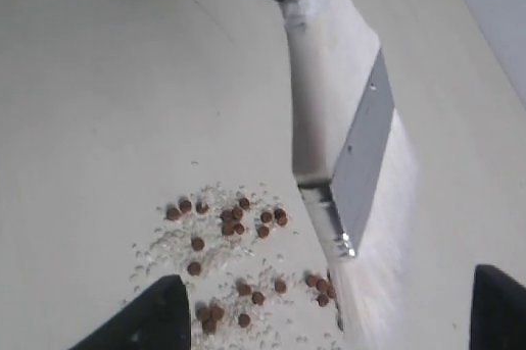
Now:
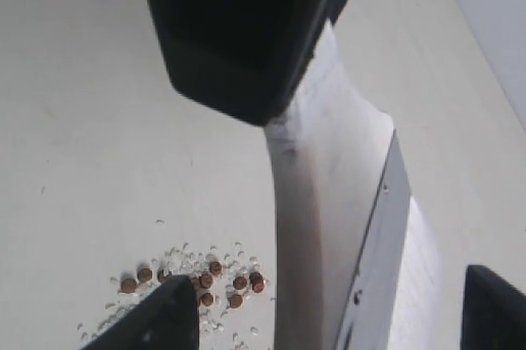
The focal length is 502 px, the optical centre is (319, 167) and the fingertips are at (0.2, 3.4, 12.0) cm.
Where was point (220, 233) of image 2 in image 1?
[246, 176]
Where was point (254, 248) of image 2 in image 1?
[276, 188]
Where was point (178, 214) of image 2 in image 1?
[210, 158]
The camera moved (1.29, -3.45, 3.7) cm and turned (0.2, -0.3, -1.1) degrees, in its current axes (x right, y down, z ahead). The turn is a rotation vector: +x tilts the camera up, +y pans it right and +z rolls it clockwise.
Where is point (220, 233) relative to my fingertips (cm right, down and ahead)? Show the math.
In image 1: (246, 176)
Lens distortion: small
Without the rotation = (246, 176) rotated by (-0.2, 0.3, 1.1) degrees = (249, 176)
Shift in y = 176 - 233 = -57 px
Pixels from centre = 176 - 167 = 9 px
Depth = (focal length × move down - pixels from centre × move ahead) / shift = (502 × (-3.45) - 9 × 3.7) / (-57) = (-1731.9 - 33.3) / (-57) = -1765.2 / (-57) = 31.0 cm
Right of the camera = (x - centre x) × depth / focal length = (220 - 319) × 31.0 / 502 = -6.1 cm
Down from the camera = (y - centre y) × depth / focal length = (233 - 167) × 31.0 / 502 = 4.1 cm
From the fingertips = (right, down, depth) - fingertips = (-6.1, 4.1, 31.0) - (0.2, 3.4, 12.0) = (-6.3, 0.7, 19.0) cm
If I closed now, would that point be between the fingertips? no
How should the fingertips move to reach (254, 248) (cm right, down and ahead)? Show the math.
In image 1: (276, 188)
Lens distortion: small
Without the rotation = (276, 188) rotated by (-0.2, 0.3, 1.1) degrees = (278, 189)
Shift in y = 189 - 248 = -59 px
Pixels from centre = 189 - 167 = 22 px
Depth = (focal length × move down - pixels from centre × move ahead) / shift = (502 × (-3.45) - 22 × 3.7) / (-59) = (-1731.9 - 81.4) / (-59) = -1813.3 / (-59) = 30.7 cm
Right of the camera = (x - centre x) × depth / focal length = (254 - 319) × 30.7 / 502 = -4.0 cm
Down from the camera = (y - centre y) × depth / focal length = (248 - 167) × 30.7 / 502 = 5.0 cm
From the fingertips = (right, down, depth) - fingertips = (-4.0, 5.0, 30.7) - (0.2, 3.4, 12.0) = (-4.2, 1.6, 18.7) cm
If I closed now, would that point be between the fingertips? no
